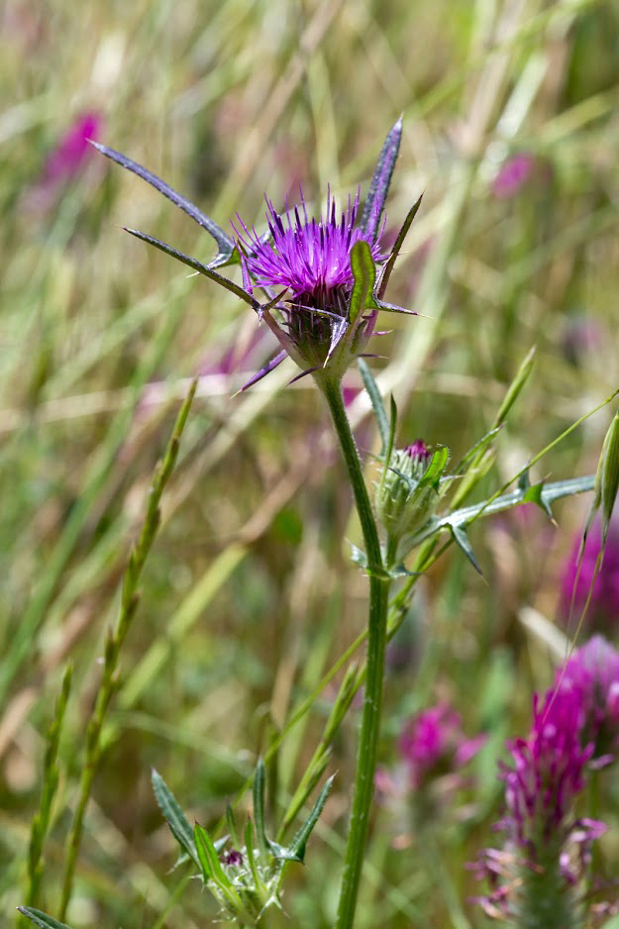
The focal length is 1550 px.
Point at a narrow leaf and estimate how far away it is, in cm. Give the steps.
Pixel: (176, 200)
Edges: (91, 141), (233, 251)
Apparent size = √((233 - 91)² + (251 - 141)²) = 180 px
Physical size ≈ 3.2 cm
Distance from the camera = focal length · physical size / apparent size = 1550 · 3.2 / 180 = 27.6 cm
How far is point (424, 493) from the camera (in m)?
0.284
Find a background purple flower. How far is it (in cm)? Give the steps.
Pixel: (543, 820)
Edges: (529, 925), (561, 689)
Apparent size = √((561 - 529)² + (925 - 689)²) = 238 px
Physical size ≈ 5.2 cm
Distance from the camera = focal length · physical size / apparent size = 1550 · 5.2 / 238 = 33.9 cm
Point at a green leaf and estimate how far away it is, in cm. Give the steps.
Pixel: (195, 266)
Edges: (125, 226), (258, 304)
Apparent size = √((258 - 125)² + (304 - 226)²) = 154 px
Physical size ≈ 2.5 cm
Distance from the camera = focal length · physical size / apparent size = 1550 · 2.5 / 154 = 25.2 cm
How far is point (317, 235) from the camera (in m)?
0.281
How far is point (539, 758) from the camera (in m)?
0.331
